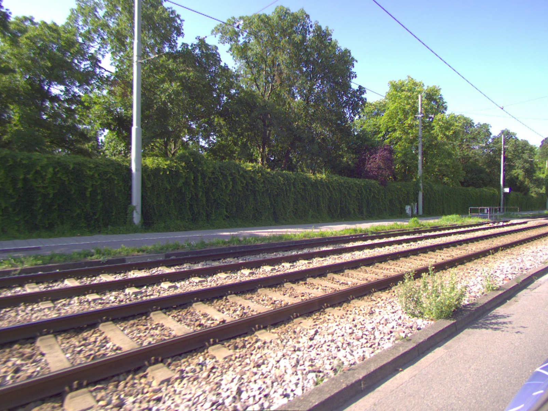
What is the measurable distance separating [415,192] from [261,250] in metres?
23.7

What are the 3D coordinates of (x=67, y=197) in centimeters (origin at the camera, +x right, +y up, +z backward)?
(-726, 28, -1196)

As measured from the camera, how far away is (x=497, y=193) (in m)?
45.3

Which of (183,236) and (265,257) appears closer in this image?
(265,257)

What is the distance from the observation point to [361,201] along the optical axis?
2421cm

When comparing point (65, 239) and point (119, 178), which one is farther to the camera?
point (119, 178)

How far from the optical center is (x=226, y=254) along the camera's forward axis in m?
9.32

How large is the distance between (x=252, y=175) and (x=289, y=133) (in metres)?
10.3

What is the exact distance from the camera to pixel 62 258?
772 cm

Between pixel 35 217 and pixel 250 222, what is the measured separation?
29.1ft

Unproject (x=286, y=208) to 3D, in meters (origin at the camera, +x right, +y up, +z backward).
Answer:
(0.72, -0.14, -19.03)

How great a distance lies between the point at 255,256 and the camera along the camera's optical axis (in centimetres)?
965

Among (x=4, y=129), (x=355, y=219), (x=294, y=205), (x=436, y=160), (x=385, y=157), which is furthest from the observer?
(x=436, y=160)

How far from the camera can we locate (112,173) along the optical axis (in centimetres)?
1295

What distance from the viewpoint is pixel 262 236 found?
40.0ft

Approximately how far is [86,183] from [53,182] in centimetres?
102

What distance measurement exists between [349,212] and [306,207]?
4.40 m

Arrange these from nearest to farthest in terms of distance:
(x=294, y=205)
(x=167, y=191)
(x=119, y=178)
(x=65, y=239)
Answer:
(x=65, y=239), (x=119, y=178), (x=167, y=191), (x=294, y=205)

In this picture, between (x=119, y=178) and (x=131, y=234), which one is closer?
(x=131, y=234)

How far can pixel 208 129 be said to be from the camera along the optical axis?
2640 cm

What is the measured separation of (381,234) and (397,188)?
14277mm

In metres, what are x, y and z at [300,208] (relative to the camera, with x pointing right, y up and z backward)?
(1.53, -0.17, -19.83)

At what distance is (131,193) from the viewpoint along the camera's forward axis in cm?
1348
